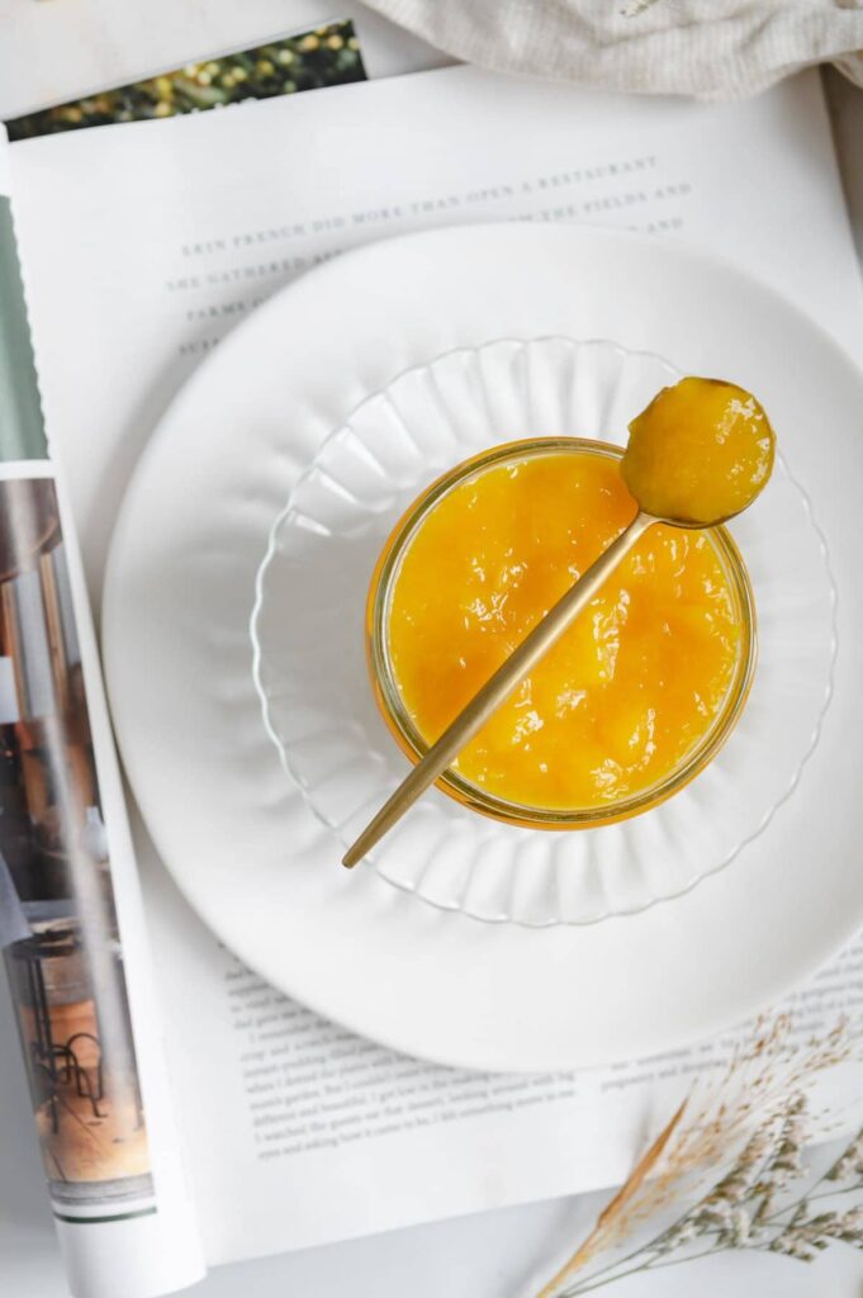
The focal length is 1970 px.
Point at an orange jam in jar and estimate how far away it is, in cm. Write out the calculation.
Pixel: (594, 672)
Opposite edges: (412, 508), (703, 762)
Apparent size = sqrt((703 - 412)**2 + (762 - 508)**2) = 386 px
True size ~ 8.4 cm
Distance from the camera = focal length * true size / apparent size = 1970 * 8.4 / 386 = 42.9 cm
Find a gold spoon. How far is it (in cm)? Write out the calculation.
Pixel: (678, 498)
Opposite edges: (346, 865), (748, 393)
Apparent size = sqrt((748 - 346)**2 + (865 - 393)**2) = 620 px
True size ~ 12.8 cm
Distance from the camera = focal length * true size / apparent size = 1970 * 12.8 / 620 = 40.7 cm
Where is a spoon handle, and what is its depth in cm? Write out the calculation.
Pixel: (497, 688)
Opposite edges: (344, 865), (648, 515)
Apparent size = sqrt((648 - 344)**2 + (865 - 515)**2) = 464 px
True size ~ 9.4 cm
Distance from the camera = focal length * true size / apparent size = 1970 * 9.4 / 464 = 39.9 cm
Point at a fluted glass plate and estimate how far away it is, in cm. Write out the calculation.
Pixel: (345, 701)
Opposite edges: (325, 441), (724, 862)
Apparent size = sqrt((724 - 325)**2 + (862 - 441)**2) = 580 px
True size ~ 14.1 cm
Distance from the camera = focal length * true size / apparent size = 1970 * 14.1 / 580 = 47.9 cm
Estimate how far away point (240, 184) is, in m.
0.50
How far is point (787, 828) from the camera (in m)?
0.49
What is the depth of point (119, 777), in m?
0.48
